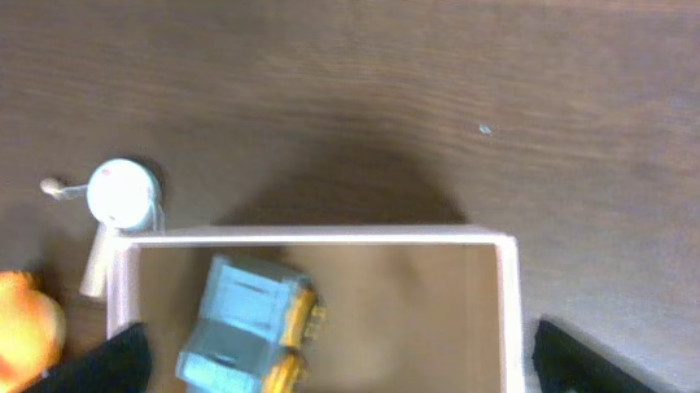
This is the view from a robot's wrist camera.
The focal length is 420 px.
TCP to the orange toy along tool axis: 0.144m
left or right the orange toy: left
